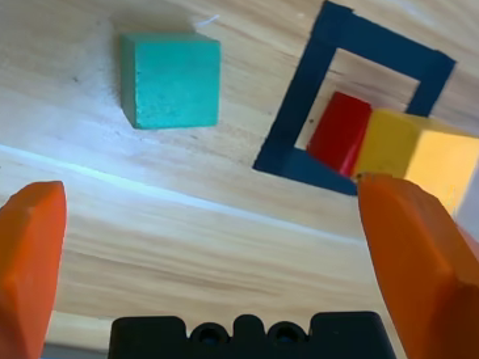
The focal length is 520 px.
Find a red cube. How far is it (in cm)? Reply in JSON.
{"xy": [335, 143], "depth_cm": 28.7}
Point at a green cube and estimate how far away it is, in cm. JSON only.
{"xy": [169, 68], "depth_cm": 23.2}
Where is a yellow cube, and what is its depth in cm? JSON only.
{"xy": [416, 150], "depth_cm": 23.3}
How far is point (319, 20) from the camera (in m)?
0.285
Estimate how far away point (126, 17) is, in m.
0.259
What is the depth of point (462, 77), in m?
0.323
